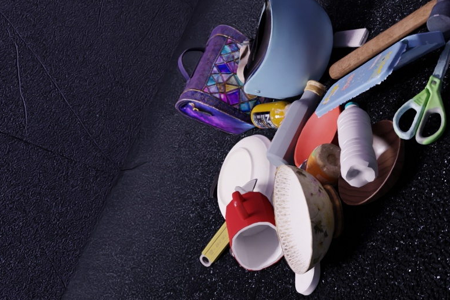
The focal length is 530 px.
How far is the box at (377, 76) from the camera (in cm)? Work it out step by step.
Edges: (316, 109), (442, 33)
True span: about 20.4 cm
Apparent span = sqrt((442 - 316)^2 + (109 - 33)^2) = 147 px
Distance from the camera = focal length * true span / apparent span = 530 * 20.4 / 147 = 73.6 cm
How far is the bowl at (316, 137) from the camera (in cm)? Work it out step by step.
Edges: (331, 110), (299, 166)
True span: about 10.3 cm
Apparent span = sqrt((331 - 299)^2 + (166 - 110)^2) = 64 px
Distance from the camera = focal length * true span / apparent span = 530 * 10.3 / 64 = 85.3 cm
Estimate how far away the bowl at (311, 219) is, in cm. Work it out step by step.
Edges: (287, 164), (302, 274)
True span: about 14.6 cm
Apparent span = sqrt((302 - 287)^2 + (274 - 164)^2) = 111 px
Distance from the camera = focal length * true span / apparent span = 530 * 14.6 / 111 = 69.7 cm
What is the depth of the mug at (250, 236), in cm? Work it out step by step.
Edges: (238, 191), (255, 271)
True span: about 12.8 cm
Apparent span = sqrt((255 - 238)^2 + (271 - 191)^2) = 82 px
Distance from the camera = focal length * true span / apparent span = 530 * 12.8 / 82 = 82.7 cm
